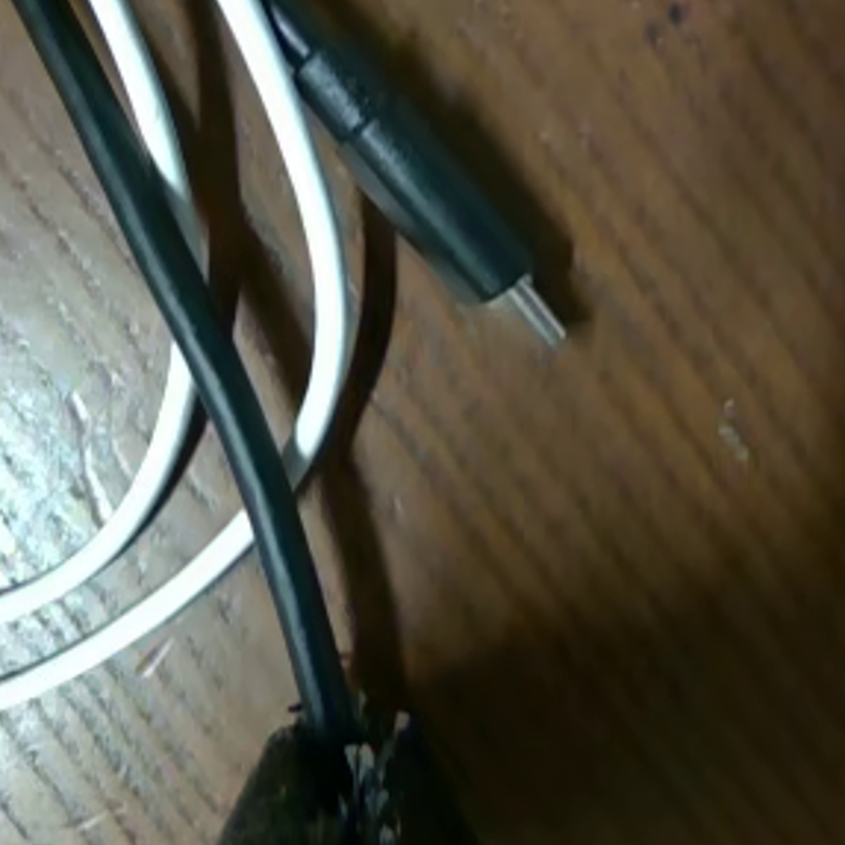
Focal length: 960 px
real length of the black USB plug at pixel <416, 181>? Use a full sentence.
In the real world, the longest dimension of the black USB plug at pixel <416, 181> is about 3.9 cm.
